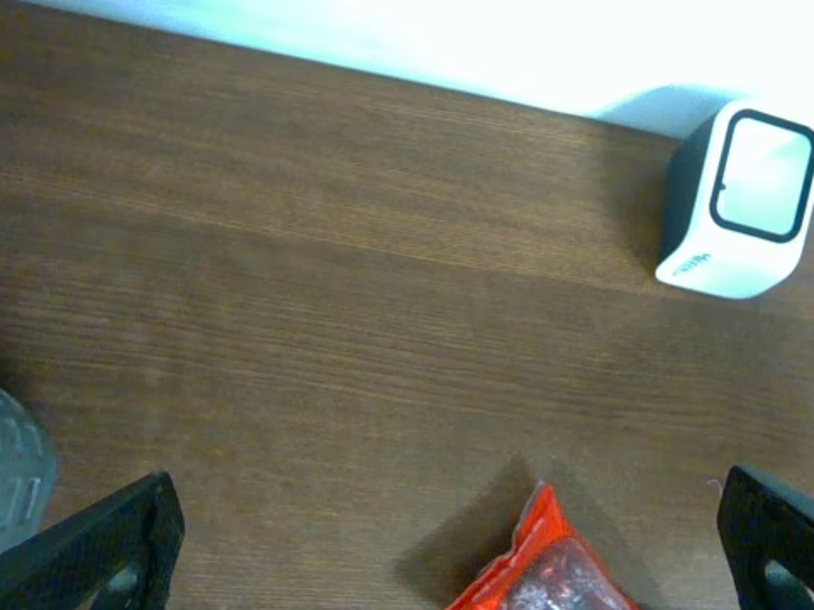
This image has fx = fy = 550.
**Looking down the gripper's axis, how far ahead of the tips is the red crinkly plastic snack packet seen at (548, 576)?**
Approximately 15.3 cm

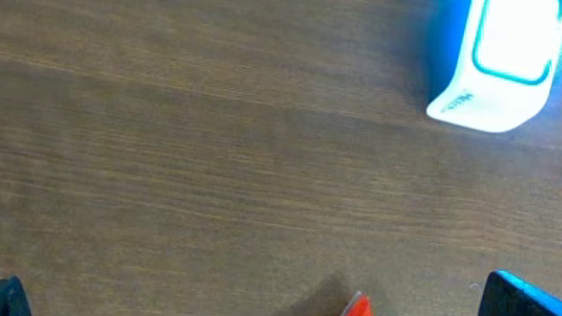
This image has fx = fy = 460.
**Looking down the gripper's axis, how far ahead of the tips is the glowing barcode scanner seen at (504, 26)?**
Approximately 31.6 cm

